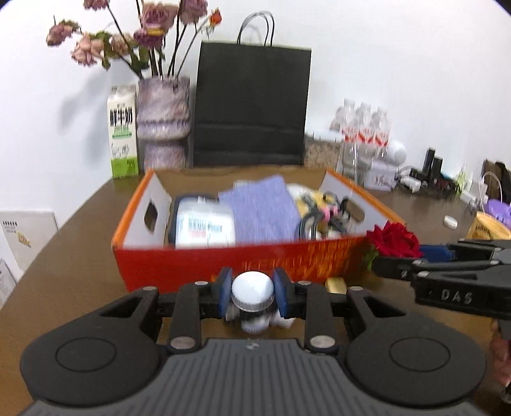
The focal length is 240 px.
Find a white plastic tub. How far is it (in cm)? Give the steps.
Position in the image: (204, 227)
Edge pixels: (175, 223), (234, 221)
Apparent span = √((234 - 175)² + (223 - 221)²) = 59 px
Real span ≈ 6.4 cm
Depth = focal length × real span / apparent span = 240 × 6.4 / 59 = 26.0 cm
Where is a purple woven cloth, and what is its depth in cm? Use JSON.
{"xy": [261, 210], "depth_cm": 31.9}
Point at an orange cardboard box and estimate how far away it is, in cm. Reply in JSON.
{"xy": [197, 266], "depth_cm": 20.7}
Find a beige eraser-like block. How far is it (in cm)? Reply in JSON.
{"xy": [336, 285], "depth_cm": 24.6}
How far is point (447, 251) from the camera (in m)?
0.162
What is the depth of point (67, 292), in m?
0.207
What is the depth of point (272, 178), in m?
0.353
